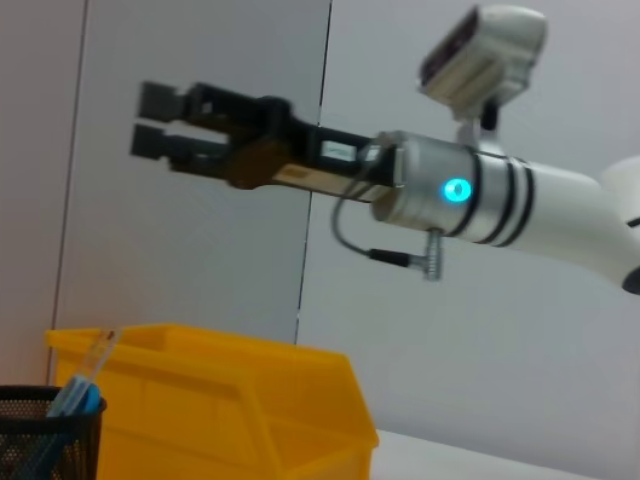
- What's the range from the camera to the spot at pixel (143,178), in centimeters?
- ~66.0 centimeters
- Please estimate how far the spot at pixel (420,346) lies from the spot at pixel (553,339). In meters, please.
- ~0.150 meters
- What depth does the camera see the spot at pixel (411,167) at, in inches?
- ~18.1 inches
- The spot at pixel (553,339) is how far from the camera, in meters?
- ~0.815 meters
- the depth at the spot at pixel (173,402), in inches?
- ~19.5 inches
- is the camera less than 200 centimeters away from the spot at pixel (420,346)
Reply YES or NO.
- YES
